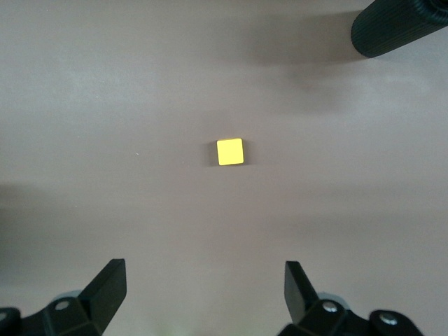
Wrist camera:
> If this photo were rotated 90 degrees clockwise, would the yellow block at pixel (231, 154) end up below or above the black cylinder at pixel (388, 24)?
Above
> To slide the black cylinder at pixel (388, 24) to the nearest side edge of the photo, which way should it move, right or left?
Right
